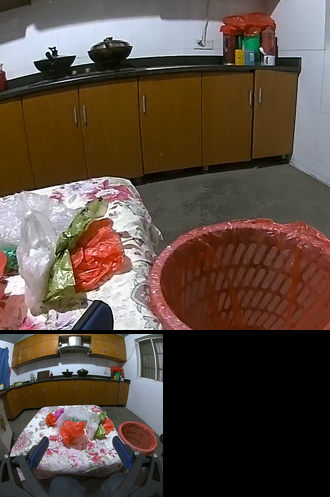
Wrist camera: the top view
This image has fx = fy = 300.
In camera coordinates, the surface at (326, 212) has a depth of 1.45 metres.
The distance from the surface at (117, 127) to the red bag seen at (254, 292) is 1.55 metres.
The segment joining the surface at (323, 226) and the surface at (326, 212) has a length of 0.18 metres.
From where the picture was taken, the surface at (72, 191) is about 0.68 metres away.
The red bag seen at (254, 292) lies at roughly 0.49 metres from the camera.
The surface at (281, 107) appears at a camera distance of 2.06 metres.
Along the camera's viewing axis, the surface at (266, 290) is 0.48 metres out.
